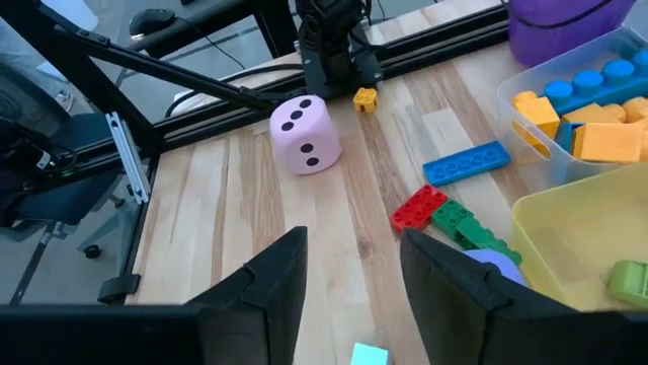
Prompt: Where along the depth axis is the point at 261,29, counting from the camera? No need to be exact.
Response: 89 cm

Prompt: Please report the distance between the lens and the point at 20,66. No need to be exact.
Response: 131 cm

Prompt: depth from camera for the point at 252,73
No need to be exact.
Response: 67 cm

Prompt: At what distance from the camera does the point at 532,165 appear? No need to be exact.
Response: 38 cm

